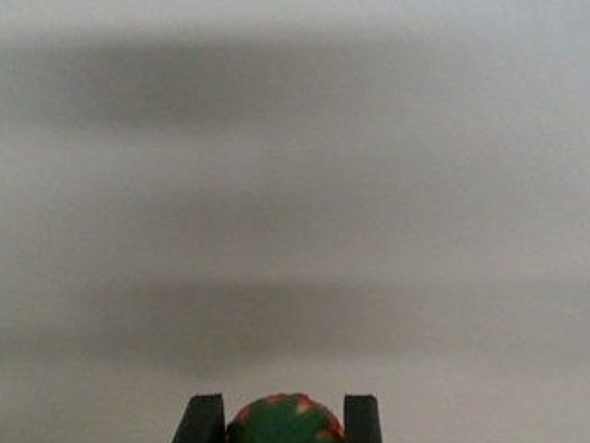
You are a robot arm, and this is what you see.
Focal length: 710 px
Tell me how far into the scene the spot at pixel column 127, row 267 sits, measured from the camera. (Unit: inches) about 9.5 in
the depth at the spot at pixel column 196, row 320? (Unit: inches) about 9.7 in
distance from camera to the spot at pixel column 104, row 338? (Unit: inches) about 9.9 in
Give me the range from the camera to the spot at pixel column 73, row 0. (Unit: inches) about 8.4 in
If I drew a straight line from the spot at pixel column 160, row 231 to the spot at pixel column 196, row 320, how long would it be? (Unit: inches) about 1.3 in
